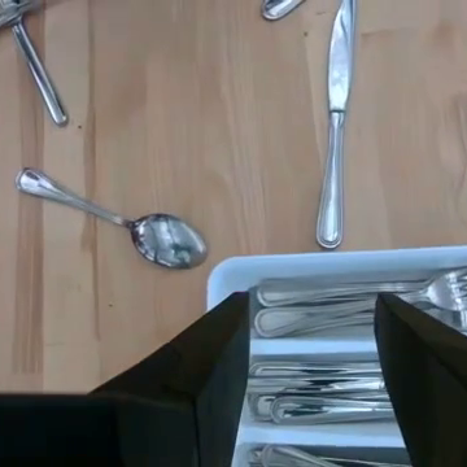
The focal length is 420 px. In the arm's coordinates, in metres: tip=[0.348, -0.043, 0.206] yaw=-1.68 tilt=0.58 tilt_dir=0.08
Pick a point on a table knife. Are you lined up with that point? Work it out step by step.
Table knife: pixel (335, 123)
Going straight down, the gripper lands at: (325, 319)
Error right in the picture ≈ 0.011 m
Error up in the picture ≈ 0.153 m
Picture right, in the arm's axes = (cos(yaw), sin(yaw)) = (cos(-1.68), sin(-1.68)) = (-0.109, -0.994)
Picture up, in the arm's axes = (-sin(yaw), cos(yaw)) = (0.994, -0.109)
Move = error right × picture right + error up × picture up = 0.011 × (-0.109, -0.994) + 0.153 × (0.994, -0.109) = (0.151, -0.028) m
Goal = tip + move = (0.348, -0.043) + (0.151, -0.028) = (0.499, -0.071) m
Length of the move = √(0.151² + (-0.028)²) = 0.154 m
Lined up (within 0.02 m)? 0.154 ≥ 0.02, so no
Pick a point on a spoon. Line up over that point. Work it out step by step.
Spoon: pixel (169, 240)
Going straight down, the gripper lands at: (325, 319)
Error right in the picture ≈ -0.120 m
Error up in the picture ≈ 0.060 m
Picture right, in the arm's axes = (cos(yaw), sin(yaw)) = (cos(-1.68), sin(-1.68)) = (-0.109, -0.994)
Picture up, in the arm's axes = (-sin(yaw), cos(yaw)) = (0.994, -0.109)
Move = error right × picture right + error up × picture up = -0.120 × (-0.109, -0.994) + 0.060 × (0.994, -0.109) = (0.073, 0.113) m
Goal = tip + move = (0.348, -0.043) + (0.073, 0.113) = (0.421, 0.070) m
Length of the move = √(0.073² + 0.113²) = 0.135 m
Lined up before moving (within 0.02 m)? 0.135 ≥ 0.02, so no
